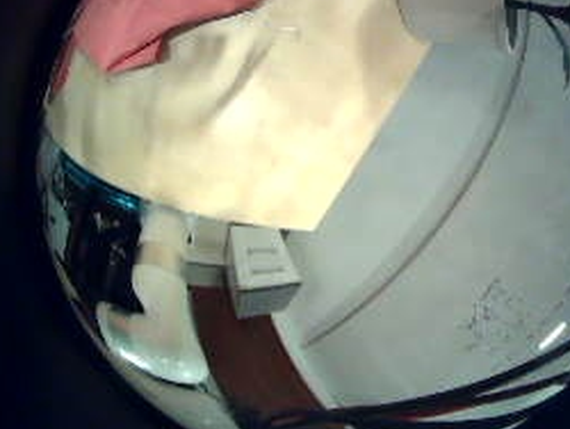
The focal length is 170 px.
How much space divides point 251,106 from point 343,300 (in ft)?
3.394

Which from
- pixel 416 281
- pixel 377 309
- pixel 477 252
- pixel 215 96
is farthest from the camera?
pixel 377 309

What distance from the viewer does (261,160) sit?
0.974ft

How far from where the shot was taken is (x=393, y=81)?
0.225 metres

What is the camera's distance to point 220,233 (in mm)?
1498

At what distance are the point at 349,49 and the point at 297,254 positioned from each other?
1.277 meters

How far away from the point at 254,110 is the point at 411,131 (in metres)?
0.746

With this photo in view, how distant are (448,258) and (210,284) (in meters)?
1.790

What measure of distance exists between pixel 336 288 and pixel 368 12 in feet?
3.832

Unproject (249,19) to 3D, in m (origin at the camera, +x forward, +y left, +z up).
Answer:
(0.137, 0.076, 0.240)

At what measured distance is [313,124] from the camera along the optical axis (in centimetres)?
26.9

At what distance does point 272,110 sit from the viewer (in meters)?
0.239

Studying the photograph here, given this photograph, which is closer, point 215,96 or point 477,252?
point 215,96

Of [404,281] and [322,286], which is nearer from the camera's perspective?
[404,281]

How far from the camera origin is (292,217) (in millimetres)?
419

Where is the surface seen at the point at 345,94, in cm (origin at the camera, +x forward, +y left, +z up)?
(23.7, -9.6, 20.8)

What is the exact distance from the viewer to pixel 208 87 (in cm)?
19.7

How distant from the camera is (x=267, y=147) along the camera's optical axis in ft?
0.924

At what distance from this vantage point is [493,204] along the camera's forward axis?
1.028 ft

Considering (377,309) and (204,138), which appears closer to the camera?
(204,138)

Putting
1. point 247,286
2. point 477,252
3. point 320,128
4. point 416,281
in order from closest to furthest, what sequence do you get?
point 320,128 → point 477,252 → point 416,281 → point 247,286

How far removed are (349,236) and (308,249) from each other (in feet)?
1.217

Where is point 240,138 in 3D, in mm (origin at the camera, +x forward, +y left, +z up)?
(260, 76, 114)
